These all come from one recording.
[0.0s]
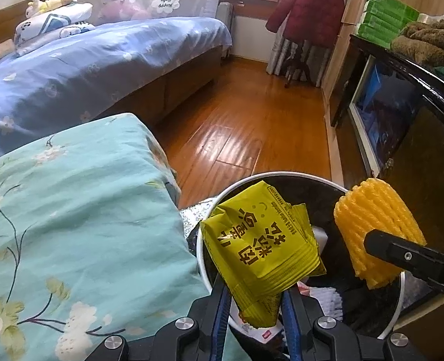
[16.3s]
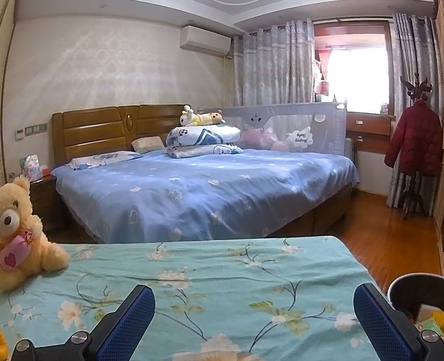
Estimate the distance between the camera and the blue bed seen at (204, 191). ~74.5 centimetres.
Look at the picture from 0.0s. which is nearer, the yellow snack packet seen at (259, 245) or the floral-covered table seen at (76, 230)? The yellow snack packet.
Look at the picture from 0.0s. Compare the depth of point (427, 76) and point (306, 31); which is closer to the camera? Point (427, 76).
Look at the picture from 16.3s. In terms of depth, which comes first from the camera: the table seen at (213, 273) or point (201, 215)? The table seen at (213, 273).
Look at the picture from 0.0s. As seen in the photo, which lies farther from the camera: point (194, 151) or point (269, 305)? Point (194, 151).
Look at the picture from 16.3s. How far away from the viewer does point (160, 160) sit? ~182.0 centimetres.
